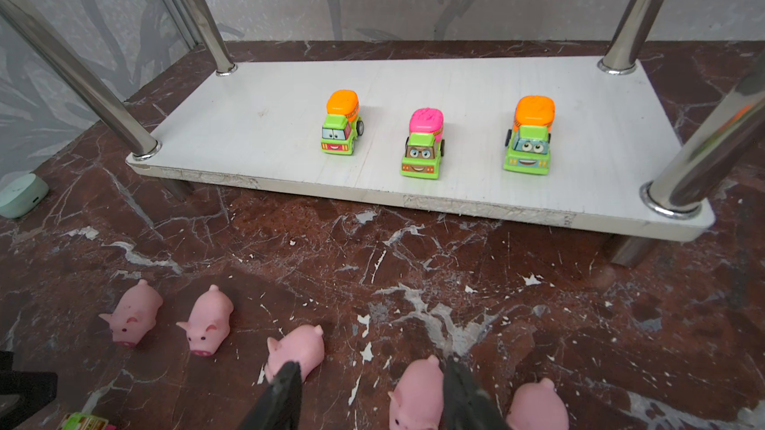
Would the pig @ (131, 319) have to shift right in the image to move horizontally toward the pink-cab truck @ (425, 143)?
yes
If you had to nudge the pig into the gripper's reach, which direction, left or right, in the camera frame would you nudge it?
right
